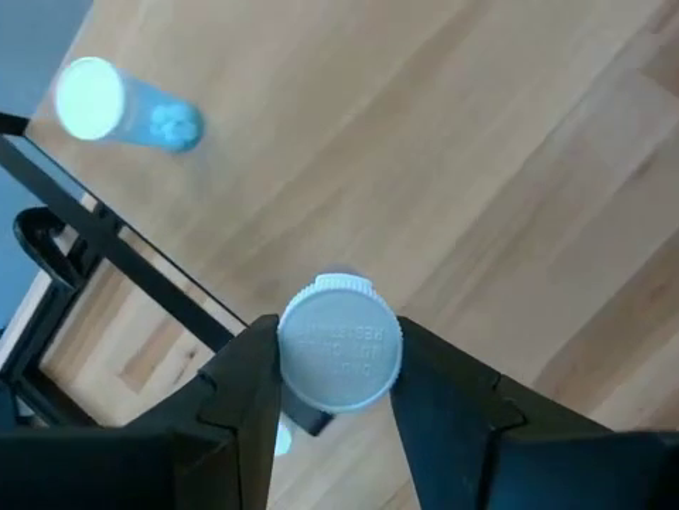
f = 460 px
Distance of pixel <481, 159> relative to the white-capped bottle located at <338, 340>?

Estimated: 11.8 centimetres.

Distance of pixel <381, 101> relative to pixel <140, 337>?

Estimated: 30.4 centimetres.

Distance of pixel <6, 87> relative to pixel <446, 452>?

Estimated: 160.8 centimetres.

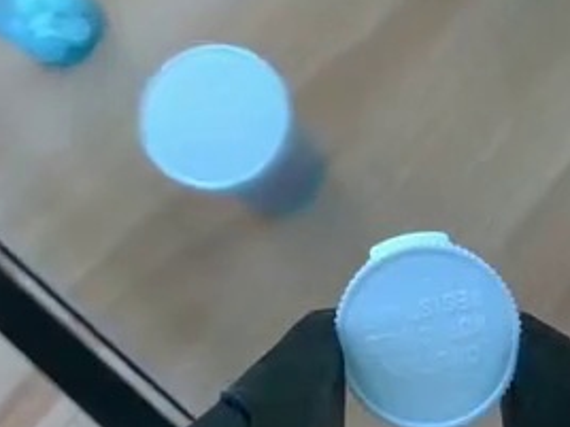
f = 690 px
Distance of the white cap located at <428, 332> relative to pixel <294, 15>?

Estimated: 11.3 centimetres.

Distance of pixel <396, 272> relative to pixel <132, 332>?

Estimated: 10.9 centimetres.

Distance of pixel <143, 294> relative to pixel <103, 366>?

Estimated: 3.4 centimetres.

